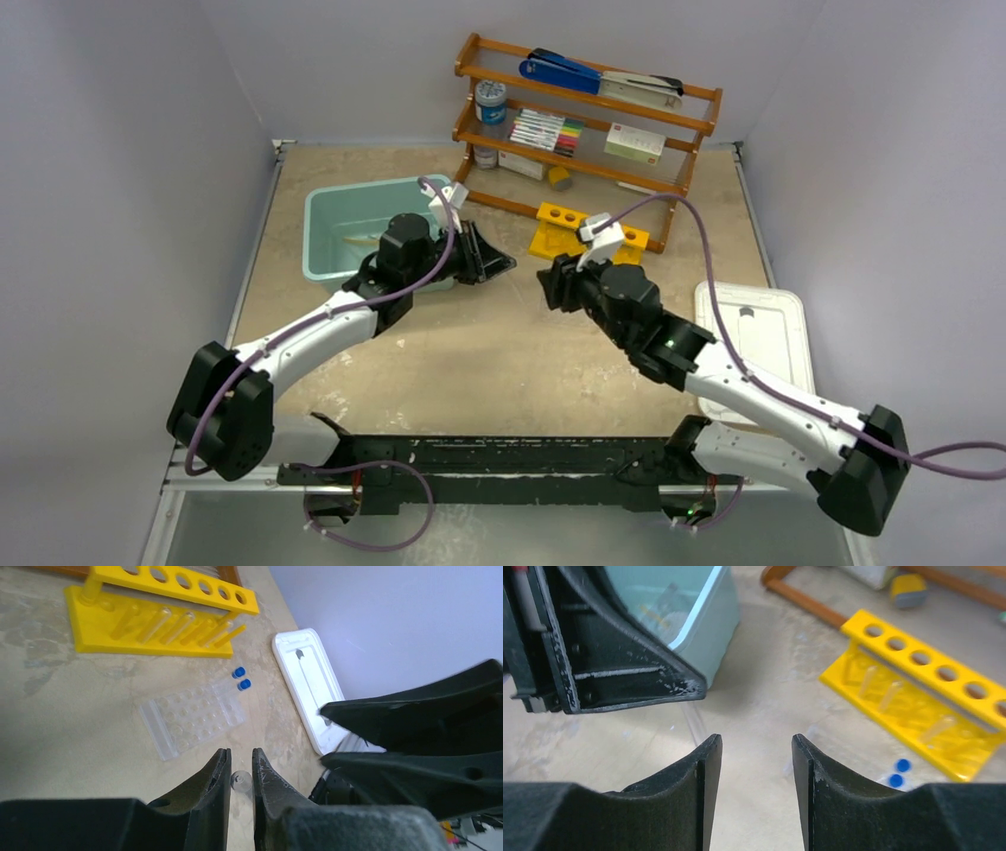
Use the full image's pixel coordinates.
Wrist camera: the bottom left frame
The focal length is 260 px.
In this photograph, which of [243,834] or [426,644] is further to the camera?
[426,644]

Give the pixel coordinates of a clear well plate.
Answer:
(190, 717)

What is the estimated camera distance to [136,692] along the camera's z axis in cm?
32.1

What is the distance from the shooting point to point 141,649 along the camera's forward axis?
33.0 cm

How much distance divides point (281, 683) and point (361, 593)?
298 mm

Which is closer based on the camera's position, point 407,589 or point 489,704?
point 489,704

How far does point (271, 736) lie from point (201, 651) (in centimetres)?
19.9

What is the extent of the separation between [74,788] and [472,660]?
0.736 m

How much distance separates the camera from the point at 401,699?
18.6 cm

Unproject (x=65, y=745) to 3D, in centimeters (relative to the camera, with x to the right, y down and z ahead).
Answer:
(-19.2, 3.5, 25.5)

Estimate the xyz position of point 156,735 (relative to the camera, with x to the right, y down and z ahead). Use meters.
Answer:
(-0.122, 0.030, 0.315)

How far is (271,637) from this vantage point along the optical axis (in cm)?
56.6

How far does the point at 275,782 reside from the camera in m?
0.092

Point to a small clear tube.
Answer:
[240, 779]

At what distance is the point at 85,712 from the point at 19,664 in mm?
72

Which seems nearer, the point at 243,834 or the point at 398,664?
the point at 243,834

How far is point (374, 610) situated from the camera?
1.969 ft

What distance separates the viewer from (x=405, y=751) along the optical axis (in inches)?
8.18

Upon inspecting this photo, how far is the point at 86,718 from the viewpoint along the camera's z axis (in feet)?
0.903
